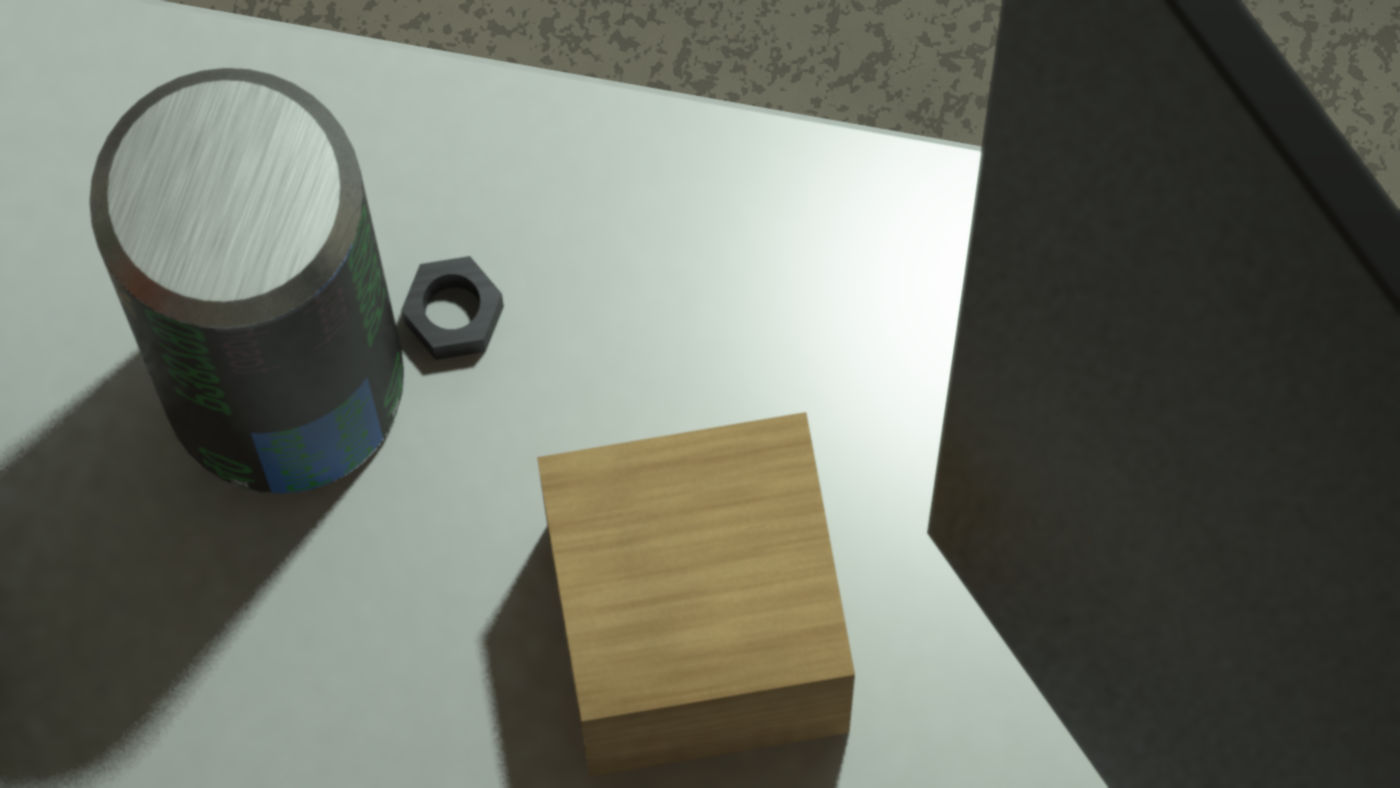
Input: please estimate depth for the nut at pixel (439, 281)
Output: 110.5 cm
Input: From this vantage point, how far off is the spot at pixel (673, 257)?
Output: 111.4 cm
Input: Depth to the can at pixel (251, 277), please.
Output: 97.3 cm
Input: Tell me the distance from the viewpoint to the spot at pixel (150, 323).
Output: 98.9 cm
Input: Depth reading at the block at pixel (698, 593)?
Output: 103.5 cm
